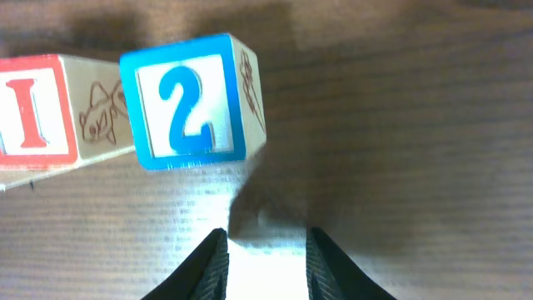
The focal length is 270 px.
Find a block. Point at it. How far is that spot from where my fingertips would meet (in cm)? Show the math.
Where the fingertips would meet: at (263, 248), depth ~ 9.5 cm
Block: at (191, 83), depth ~ 6.3 cm
Ahead = object depth - fingertip depth = 6.3 - 9.5 = -3.2 cm
Right of the fingertips ~ -1.7 cm
Down from the fingertips ~ -5.0 cm
Total distance = sqrt(ahead**2 + right**2 + down**2) = sqrt((-3.2)**2 + (-1.7)**2 + (-5.0)**2) = 6.2 cm
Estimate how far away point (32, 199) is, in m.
0.116
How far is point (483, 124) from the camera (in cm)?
8.1
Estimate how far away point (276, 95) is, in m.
0.090
